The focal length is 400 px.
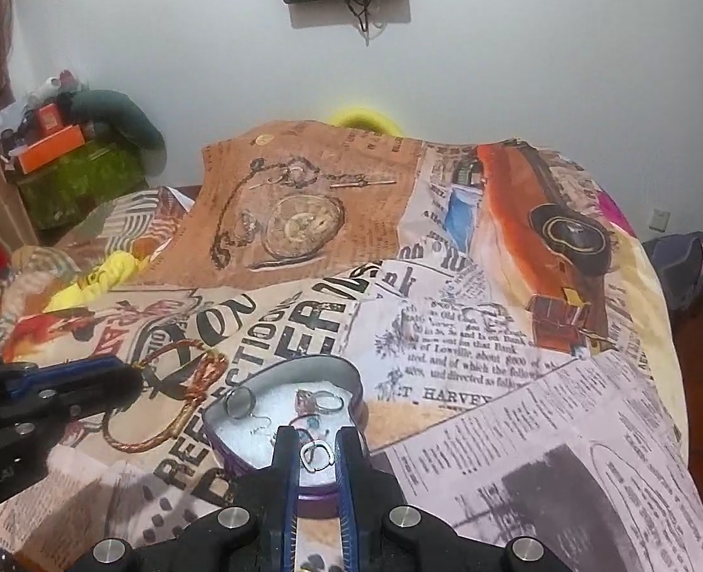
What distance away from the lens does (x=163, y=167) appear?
1.630m

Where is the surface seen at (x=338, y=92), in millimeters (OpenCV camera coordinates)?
(-29, -693, 1308)

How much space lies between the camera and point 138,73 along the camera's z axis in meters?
1.362

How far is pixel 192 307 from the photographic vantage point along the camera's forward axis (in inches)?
18.13

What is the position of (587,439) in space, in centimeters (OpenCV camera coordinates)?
(15.4, 9.0, 20.9)

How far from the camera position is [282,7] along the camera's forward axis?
1.142 meters

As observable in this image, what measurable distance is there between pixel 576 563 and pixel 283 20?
1.529 meters

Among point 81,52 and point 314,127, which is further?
point 81,52

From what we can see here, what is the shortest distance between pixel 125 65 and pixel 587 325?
184.7cm

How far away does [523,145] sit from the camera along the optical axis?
2.270 ft

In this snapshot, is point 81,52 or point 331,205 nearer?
point 331,205

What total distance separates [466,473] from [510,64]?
131.9 cm

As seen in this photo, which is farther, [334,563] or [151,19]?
[151,19]

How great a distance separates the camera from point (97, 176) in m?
1.338

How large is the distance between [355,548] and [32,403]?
12.0cm

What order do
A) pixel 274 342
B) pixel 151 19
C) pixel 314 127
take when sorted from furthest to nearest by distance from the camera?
pixel 151 19, pixel 314 127, pixel 274 342

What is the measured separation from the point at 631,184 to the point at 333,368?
4.895 feet

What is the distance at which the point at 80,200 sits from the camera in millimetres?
1076

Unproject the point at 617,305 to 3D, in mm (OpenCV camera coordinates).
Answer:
(372, 12, 468)

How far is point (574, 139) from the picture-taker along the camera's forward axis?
1.181 metres

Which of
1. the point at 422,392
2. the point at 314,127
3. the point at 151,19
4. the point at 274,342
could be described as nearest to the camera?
the point at 422,392

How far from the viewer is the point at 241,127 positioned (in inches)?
57.29

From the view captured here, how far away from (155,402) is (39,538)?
13.3 centimetres
